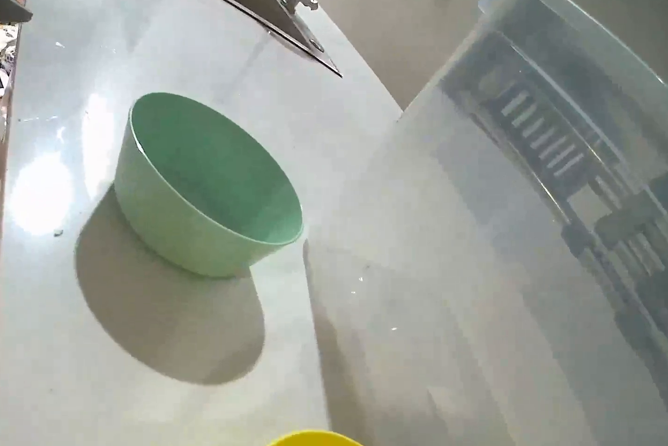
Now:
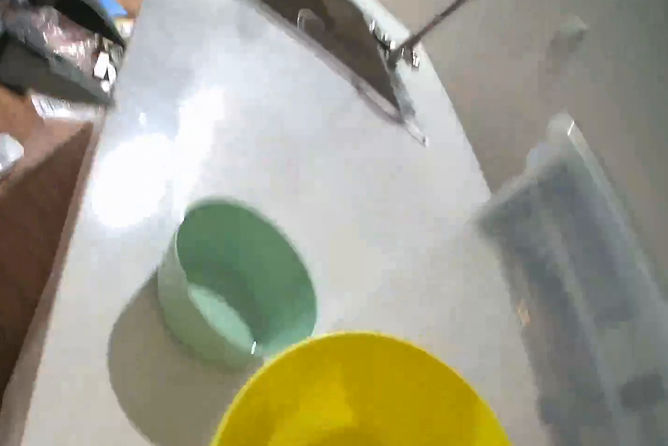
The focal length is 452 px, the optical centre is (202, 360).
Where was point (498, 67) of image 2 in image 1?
[389, 5]
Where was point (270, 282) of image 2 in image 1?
[234, 190]
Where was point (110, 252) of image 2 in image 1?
[50, 172]
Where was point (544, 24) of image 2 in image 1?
out of view
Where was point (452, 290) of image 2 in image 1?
[432, 153]
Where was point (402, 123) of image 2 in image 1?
[315, 58]
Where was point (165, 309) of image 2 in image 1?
[133, 218]
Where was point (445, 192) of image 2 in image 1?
[370, 118]
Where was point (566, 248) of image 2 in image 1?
[544, 73]
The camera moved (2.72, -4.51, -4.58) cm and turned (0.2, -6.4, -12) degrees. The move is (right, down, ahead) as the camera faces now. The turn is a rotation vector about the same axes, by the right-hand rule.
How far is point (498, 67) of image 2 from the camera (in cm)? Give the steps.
Same point in image 1: (389, 5)
Lens distortion: too large to triangulate
Estimated depth ≈ 126.4 cm
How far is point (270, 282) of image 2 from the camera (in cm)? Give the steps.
Same point in image 1: (234, 190)
Lens distortion: small
Without the rotation = (234, 190) rotated by (-0.2, 6.4, 12) degrees = (320, 205)
Parallax in y = 205 − 282 = -77 px
Pixels from centre = 205 − 360 = -155 px
Depth = (focal length × move down − pixels from centre × move ahead) ÷ parallax = (452 × (-4.51) − (-155) × (-4.58)) ÷ (-77) = (-2038.52 − 709.9) ÷ (-77) = -2748.42 ÷ (-77) = 35.7 cm
